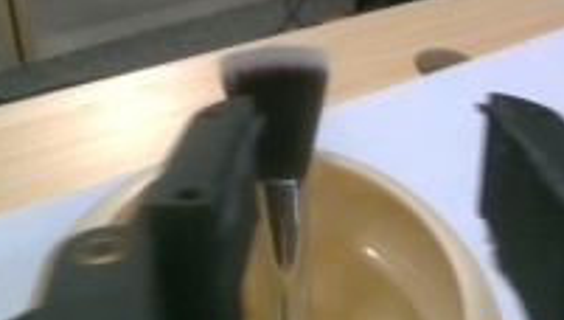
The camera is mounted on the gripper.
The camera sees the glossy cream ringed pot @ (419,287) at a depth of 0.153 m.
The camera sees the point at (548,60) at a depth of 0.397 m.
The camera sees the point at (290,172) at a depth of 0.129 m.
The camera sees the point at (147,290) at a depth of 0.065 m.
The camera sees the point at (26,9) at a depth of 1.353 m.
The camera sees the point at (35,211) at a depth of 0.260 m.
